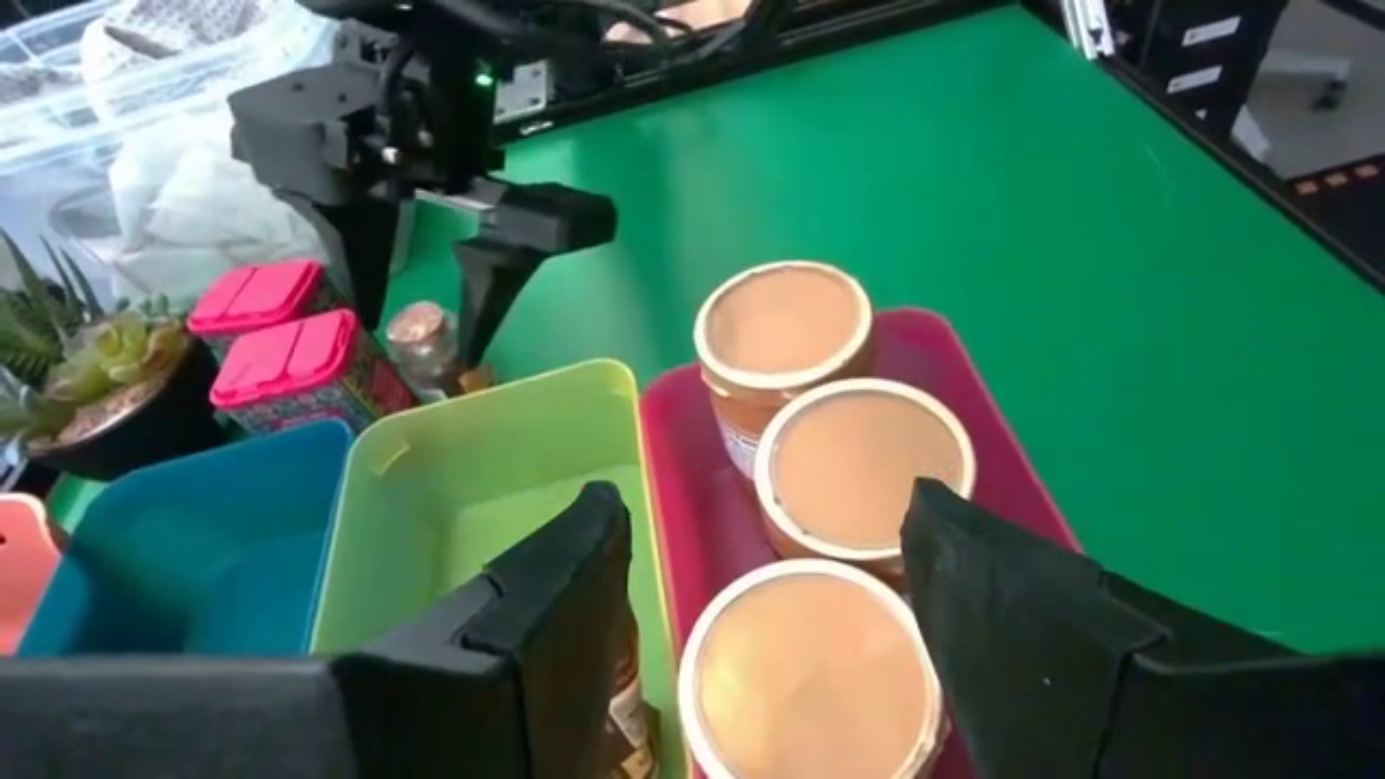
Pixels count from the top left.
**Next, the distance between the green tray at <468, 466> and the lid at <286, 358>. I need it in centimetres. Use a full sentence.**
The real-world distance between the green tray at <468, 466> and the lid at <286, 358> is approximately 9.2 centimetres.

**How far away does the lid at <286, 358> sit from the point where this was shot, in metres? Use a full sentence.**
The camera is separated from the lid at <286, 358> by 0.303 metres.

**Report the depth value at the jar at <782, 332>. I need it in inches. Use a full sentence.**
The distance between the lens and the jar at <782, 332> is 10.5 inches.

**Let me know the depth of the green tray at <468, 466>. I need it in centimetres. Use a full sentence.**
From the viewpoint of this photo, the green tray at <468, 466> is 33.8 centimetres away.

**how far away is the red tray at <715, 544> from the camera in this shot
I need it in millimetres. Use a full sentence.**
The red tray at <715, 544> lies at roughly 315 millimetres from the camera.

